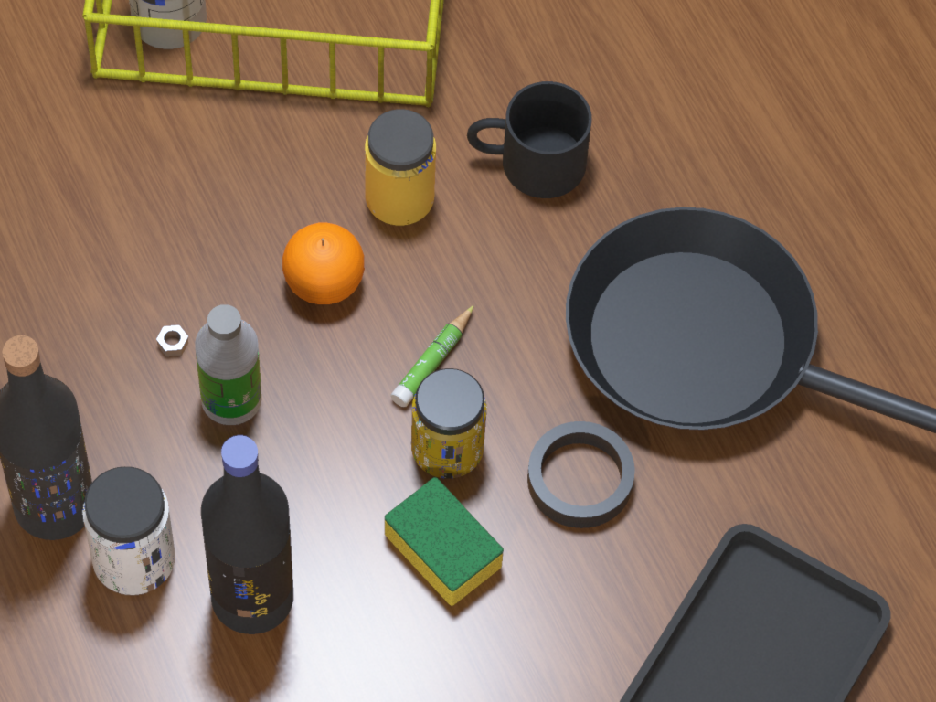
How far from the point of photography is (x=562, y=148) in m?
2.951

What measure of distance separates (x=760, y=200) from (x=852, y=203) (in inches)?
3.59

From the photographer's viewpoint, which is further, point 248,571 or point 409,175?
point 409,175

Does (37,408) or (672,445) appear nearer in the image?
(37,408)

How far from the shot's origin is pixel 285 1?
3.028 m

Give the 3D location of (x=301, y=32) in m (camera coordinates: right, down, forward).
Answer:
(-0.162, -0.309, 2.882)

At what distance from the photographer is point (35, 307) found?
2854mm

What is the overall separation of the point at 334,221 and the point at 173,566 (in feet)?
1.303

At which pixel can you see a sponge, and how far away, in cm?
(443, 541), 270.9 cm

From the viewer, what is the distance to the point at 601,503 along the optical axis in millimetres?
2748

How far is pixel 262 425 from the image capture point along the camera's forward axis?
2.803 m

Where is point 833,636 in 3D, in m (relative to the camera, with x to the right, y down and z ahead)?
(0.333, 0.261, 2.716)

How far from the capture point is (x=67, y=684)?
2.676m

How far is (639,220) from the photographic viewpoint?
2.870 meters

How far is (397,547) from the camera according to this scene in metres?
2.745

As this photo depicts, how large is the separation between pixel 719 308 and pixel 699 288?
29 millimetres

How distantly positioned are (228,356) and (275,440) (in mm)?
133

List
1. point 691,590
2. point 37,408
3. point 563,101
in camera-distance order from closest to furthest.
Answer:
point 37,408 → point 691,590 → point 563,101
